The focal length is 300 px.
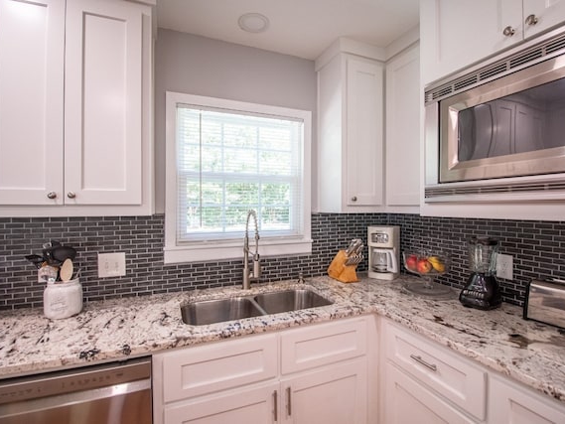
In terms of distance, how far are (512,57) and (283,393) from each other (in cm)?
163

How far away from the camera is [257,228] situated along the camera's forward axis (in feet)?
6.32

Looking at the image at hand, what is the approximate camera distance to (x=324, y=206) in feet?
6.78

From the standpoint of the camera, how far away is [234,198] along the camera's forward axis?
1934 millimetres

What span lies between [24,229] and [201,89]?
119 centimetres

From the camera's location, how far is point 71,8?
1.29 metres

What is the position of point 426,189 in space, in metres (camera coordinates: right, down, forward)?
(0.71, -0.11, 1.44)

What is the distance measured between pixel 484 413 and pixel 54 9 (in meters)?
2.25

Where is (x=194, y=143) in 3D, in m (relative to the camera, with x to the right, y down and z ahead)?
(-0.54, -0.42, 1.84)

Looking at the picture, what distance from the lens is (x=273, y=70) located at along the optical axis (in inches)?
79.7

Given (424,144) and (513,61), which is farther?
(424,144)

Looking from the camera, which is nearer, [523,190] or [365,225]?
[523,190]

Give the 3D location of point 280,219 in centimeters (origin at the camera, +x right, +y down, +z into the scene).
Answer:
(-1, 6, 207)

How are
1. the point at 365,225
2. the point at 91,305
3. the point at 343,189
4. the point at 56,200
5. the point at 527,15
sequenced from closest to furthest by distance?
the point at 527,15 → the point at 56,200 → the point at 91,305 → the point at 343,189 → the point at 365,225

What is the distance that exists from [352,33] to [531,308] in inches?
68.1

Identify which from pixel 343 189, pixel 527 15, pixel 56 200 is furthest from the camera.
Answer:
pixel 343 189

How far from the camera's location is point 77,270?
156 cm

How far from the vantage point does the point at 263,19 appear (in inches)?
66.4

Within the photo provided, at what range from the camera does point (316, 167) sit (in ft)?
7.02

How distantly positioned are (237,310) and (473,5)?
1841 millimetres

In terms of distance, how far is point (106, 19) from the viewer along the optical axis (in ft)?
4.41

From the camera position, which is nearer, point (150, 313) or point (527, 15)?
point (527, 15)

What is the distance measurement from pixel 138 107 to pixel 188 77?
0.56 m
